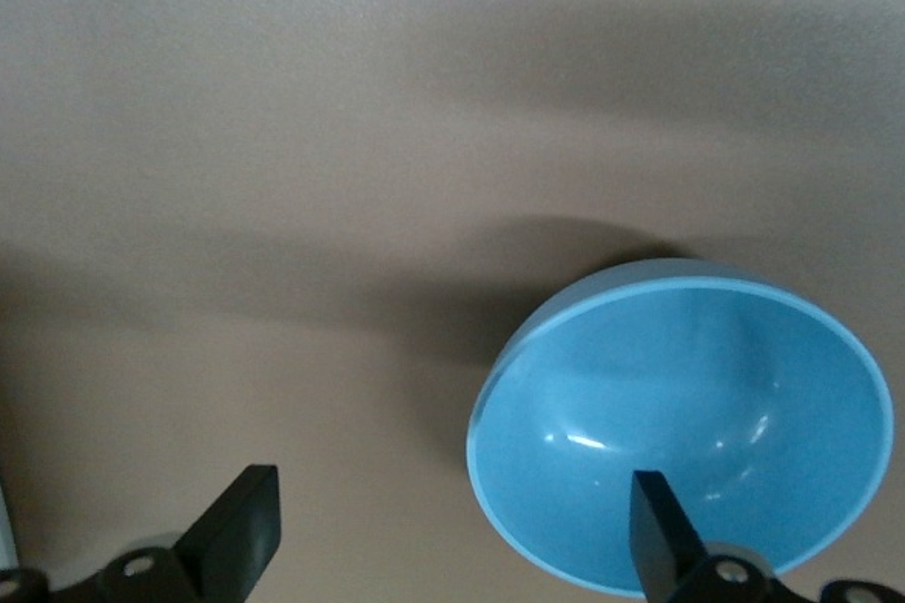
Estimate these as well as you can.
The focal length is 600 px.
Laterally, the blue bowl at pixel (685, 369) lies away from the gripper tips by 8.7 centimeters right.
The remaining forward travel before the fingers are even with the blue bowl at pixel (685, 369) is 7.7 centimeters.
